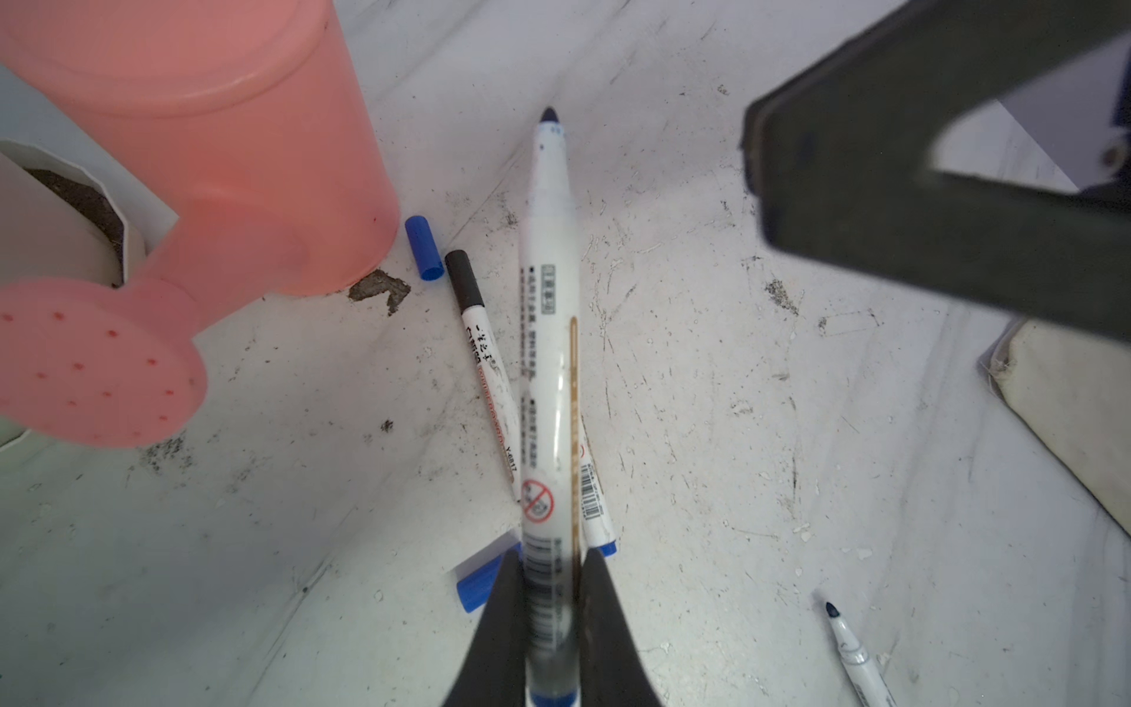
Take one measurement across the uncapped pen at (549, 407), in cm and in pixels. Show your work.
Real span ≈ 1.3 cm
Edges: (520, 408), (578, 407)
Apparent span = √((578 − 520)² + (408 − 407)²) = 58 px
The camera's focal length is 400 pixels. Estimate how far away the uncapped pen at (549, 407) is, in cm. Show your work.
Distance = focal length × real span ÷ apparent span = 400 × 1.3 ÷ 58 = 9.0 cm
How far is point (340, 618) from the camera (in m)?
0.178
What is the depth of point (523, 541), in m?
0.089
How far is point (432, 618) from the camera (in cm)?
18.3
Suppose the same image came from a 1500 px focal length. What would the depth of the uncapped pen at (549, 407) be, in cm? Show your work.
Distance = focal length × real span ÷ apparent span = 1500 × 1.3 ÷ 58 = 33.6 cm
